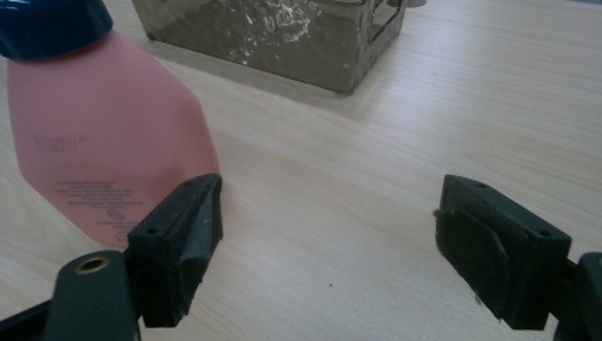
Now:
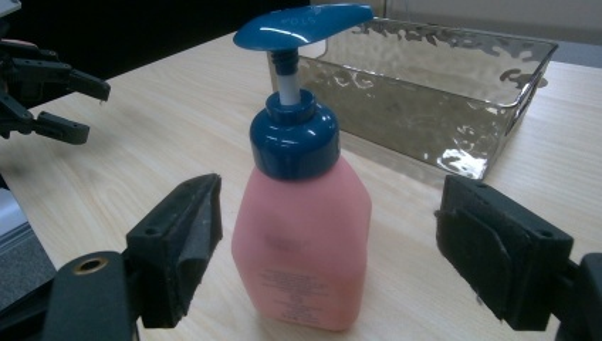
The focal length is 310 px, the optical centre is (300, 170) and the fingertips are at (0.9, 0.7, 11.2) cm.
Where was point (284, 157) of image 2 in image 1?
[19, 28]
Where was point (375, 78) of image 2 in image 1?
out of view
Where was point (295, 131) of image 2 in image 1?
out of view
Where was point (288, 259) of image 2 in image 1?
[72, 163]
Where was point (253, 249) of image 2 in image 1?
[31, 159]
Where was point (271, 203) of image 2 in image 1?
[28, 96]
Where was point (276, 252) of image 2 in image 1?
[54, 156]
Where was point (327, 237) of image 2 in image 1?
[110, 130]
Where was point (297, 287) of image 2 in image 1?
[106, 199]
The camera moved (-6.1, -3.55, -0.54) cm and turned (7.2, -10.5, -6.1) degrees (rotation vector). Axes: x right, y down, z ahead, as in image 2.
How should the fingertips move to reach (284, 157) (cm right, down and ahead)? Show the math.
Match in image 1: (19, 28)
Lens distortion: small
Without the rotation = (19, 28) rotated by (-7.2, 10.5, 6.1) degrees = (130, 66)
Parallax in x = 130 - 284 = -154 px
Pixels from centre = 130 - 300 = -170 px
Depth = (focal length × move right - pixels from centre × move ahead) / parallax = (310 × (-6.1) - (-170) × (-0.54)) / (-154) = (-1891 - 91.8) / (-154) = -1982.8 / (-154) = 12.9 cm
Right of the camera = (x - centre x) × depth / focal length = (284 - 300) × 12.9 / 310 = -0.7 cm
Down from the camera = (y - centre y) × depth / focal length = (157 - 170) × 12.9 / 310 = -0.5 cm
Offset = (right, down, depth) - fingertips = (-0.7, -0.5, 12.9) - (0.9, 0.7, 11.2) = (-1.6, -1.2, 1.7) cm
Would closing now pinch that exact spot? no
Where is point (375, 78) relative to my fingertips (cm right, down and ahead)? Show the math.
Match in image 1: out of view, so can't triangulate
Depth by eye ≈ 27.7 cm
Right of the camera = (x - centre x) × depth / focal length = (375 - 300) × 27.7 / 310 = 6.7 cm
Down from the camera = (y - centre y) × depth / focal length = (78 - 170) × 27.7 / 310 = -8.2 cm
Offset = (right, down, depth) - fingertips = (6.7, -8.2, 27.7) - (0.9, 0.7, 11.2) = (5.8, -8.9, 16.5) cm
Would closing now pinch that exact spot? no
